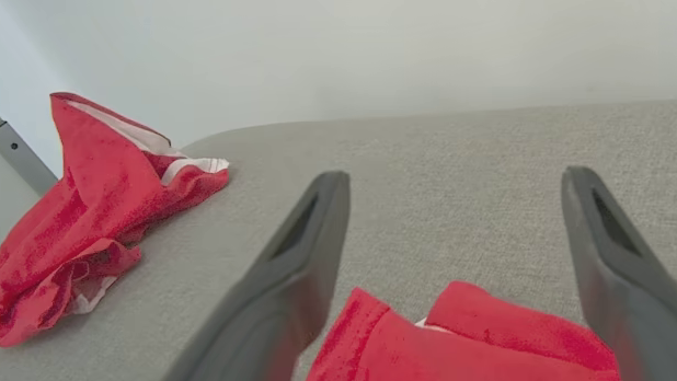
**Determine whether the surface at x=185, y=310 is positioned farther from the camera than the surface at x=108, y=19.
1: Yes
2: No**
2

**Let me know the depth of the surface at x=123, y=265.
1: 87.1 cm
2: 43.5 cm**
2

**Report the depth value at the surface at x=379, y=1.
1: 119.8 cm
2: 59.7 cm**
2

